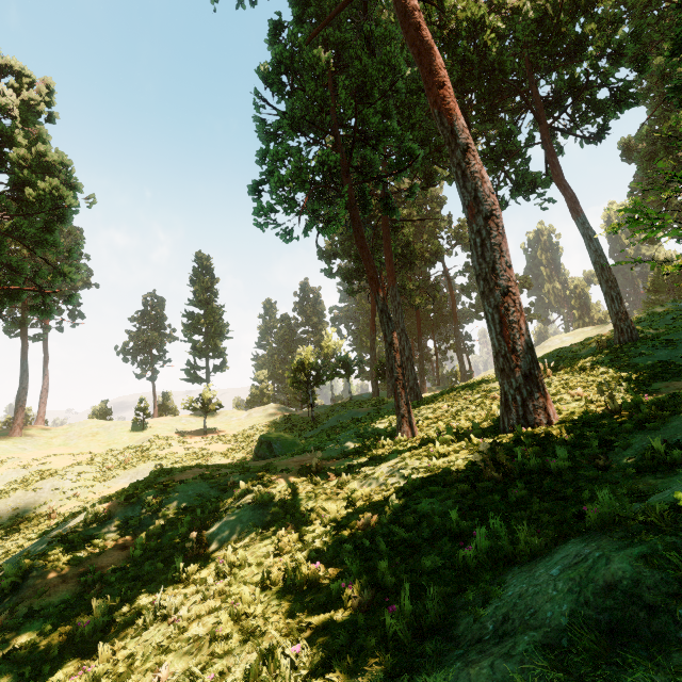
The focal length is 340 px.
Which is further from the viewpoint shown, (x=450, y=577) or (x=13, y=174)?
(x=13, y=174)

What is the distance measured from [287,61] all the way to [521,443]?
15.2m

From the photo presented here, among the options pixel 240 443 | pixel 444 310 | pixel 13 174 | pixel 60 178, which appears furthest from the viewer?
pixel 444 310

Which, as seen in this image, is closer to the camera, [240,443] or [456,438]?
[456,438]

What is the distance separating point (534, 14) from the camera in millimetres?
20000

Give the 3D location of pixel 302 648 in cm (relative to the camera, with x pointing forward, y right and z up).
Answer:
(426, -49, -384)

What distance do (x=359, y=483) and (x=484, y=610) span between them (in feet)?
23.9

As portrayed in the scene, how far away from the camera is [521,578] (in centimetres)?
334

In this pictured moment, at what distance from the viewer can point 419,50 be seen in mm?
12000

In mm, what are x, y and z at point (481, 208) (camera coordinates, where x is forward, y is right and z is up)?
(10719, 4405, 4170)

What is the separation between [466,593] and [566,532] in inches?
56.3

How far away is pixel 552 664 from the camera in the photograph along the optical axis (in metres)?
2.16

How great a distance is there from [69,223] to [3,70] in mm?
8071

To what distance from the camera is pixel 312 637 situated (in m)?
4.31

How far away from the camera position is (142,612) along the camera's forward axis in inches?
269

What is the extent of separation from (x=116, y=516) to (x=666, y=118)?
57470 millimetres

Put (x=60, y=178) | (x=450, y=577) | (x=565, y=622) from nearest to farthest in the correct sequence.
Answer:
(x=565, y=622) → (x=450, y=577) → (x=60, y=178)

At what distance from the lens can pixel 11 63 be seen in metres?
17.5

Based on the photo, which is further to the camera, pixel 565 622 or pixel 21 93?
pixel 21 93

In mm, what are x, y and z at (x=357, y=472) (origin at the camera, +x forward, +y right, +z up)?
(11000, 533, -4245)

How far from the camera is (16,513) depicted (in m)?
19.6

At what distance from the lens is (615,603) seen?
235cm

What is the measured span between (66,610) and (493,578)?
893cm
